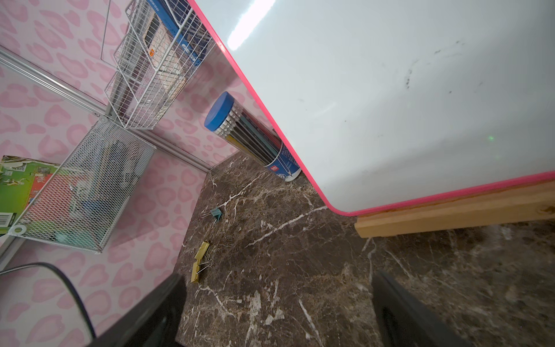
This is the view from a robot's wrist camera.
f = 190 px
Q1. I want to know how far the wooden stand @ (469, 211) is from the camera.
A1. around 6.2 inches

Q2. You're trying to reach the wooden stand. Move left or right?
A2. right

